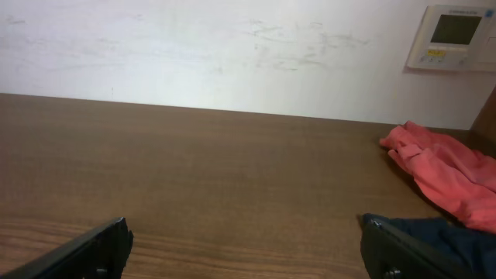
Q: Estimate depth: the grey-blue garment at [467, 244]. No need to be exact.
A: I'd say 0.29 metres.
Q: Should you shift left or right to be lined up with the grey-blue garment?
A: Pretty sure it's right.
Q: Tell me the up/down offset of the grey-blue garment relative to the end effector's line of sight in the wrist image. No need to be exact.
A: That's 0.16 metres down, gripper frame.
